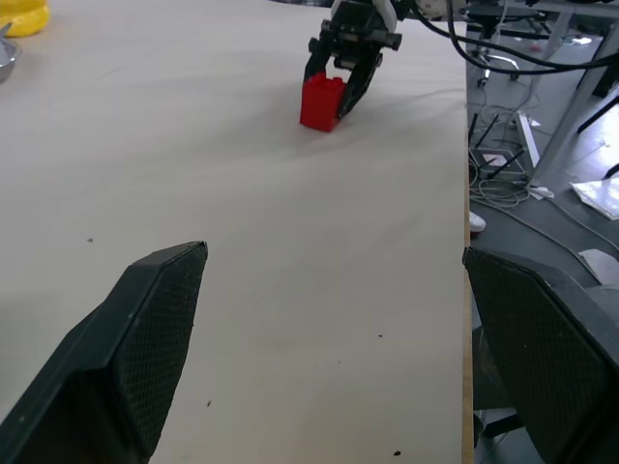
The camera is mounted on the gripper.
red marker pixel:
not in this picture
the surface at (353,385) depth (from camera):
17 cm
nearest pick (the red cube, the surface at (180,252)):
the surface at (180,252)
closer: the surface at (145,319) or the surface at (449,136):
the surface at (145,319)
